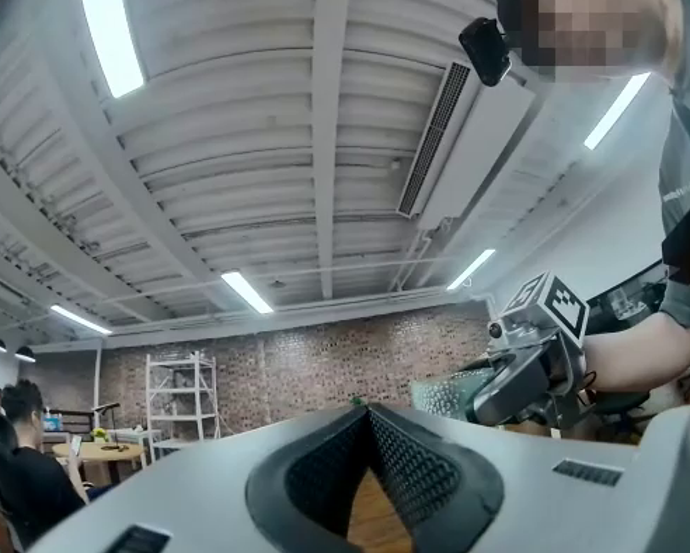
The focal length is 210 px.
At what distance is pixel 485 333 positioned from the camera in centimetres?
377.3

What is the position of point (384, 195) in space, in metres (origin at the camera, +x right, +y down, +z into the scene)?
(0.405, -0.854, 2.135)

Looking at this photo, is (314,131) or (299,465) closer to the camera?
(299,465)

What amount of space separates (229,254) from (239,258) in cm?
14.2

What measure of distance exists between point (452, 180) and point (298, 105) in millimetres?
1369

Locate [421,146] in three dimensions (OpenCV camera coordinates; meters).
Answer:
(0.562, -1.018, 1.445)

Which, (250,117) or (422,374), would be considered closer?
(250,117)

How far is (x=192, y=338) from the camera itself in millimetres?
3326

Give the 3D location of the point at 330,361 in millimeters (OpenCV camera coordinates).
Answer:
(-277, 1472, 3507)

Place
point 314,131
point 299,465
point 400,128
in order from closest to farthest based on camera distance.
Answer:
point 299,465, point 314,131, point 400,128

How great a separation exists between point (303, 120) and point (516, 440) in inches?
72.04

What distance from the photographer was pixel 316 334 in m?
3.709

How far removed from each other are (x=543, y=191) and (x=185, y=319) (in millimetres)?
5768

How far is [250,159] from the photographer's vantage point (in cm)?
157.0

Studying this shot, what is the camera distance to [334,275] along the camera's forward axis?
11.019ft

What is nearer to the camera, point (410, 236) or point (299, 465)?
point (299, 465)

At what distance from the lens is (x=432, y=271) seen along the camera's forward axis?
10.675 ft

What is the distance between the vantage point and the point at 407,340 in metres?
3.715

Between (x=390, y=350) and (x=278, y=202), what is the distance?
3002 mm

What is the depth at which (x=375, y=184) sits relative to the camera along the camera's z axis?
1.991 m

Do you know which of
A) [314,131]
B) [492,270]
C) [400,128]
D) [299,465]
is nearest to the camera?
[299,465]

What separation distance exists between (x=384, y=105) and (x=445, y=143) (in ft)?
1.743

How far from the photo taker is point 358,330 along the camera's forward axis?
3.784m
